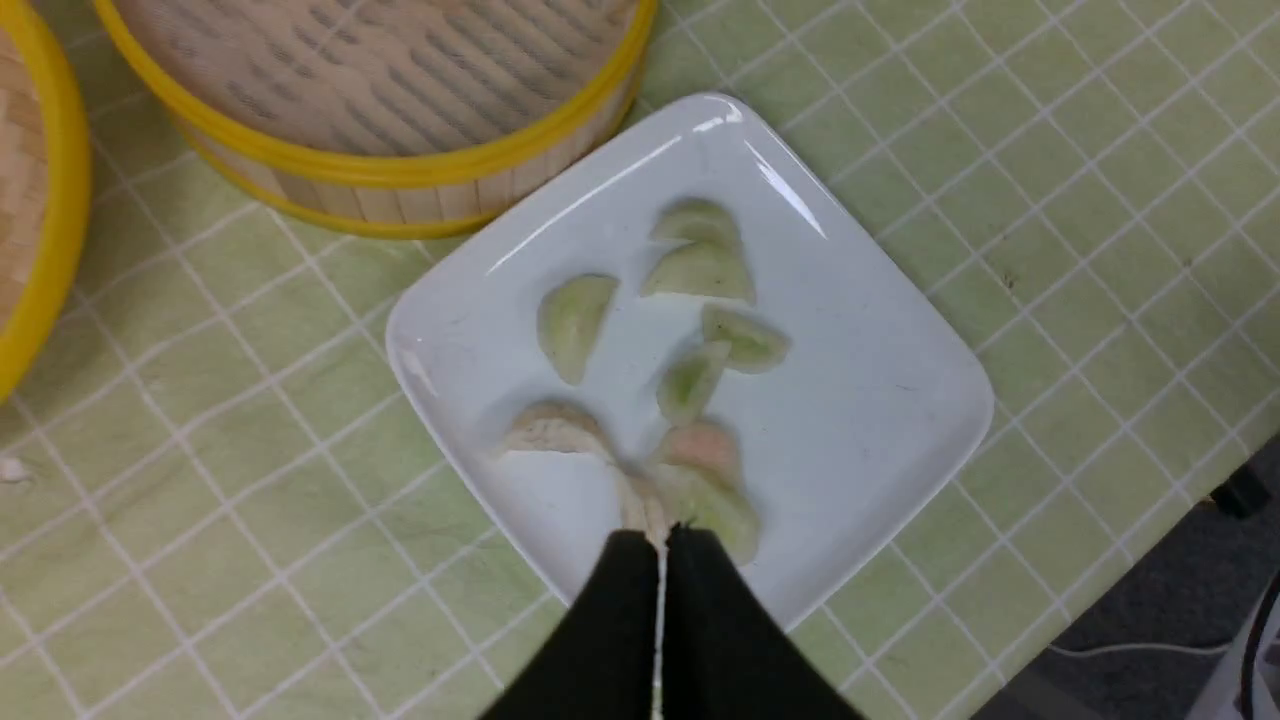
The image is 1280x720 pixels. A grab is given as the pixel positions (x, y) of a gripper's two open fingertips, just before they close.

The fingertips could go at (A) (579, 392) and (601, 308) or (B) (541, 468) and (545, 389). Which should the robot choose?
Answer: B

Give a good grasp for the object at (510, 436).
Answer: [[555, 475], [573, 386]]

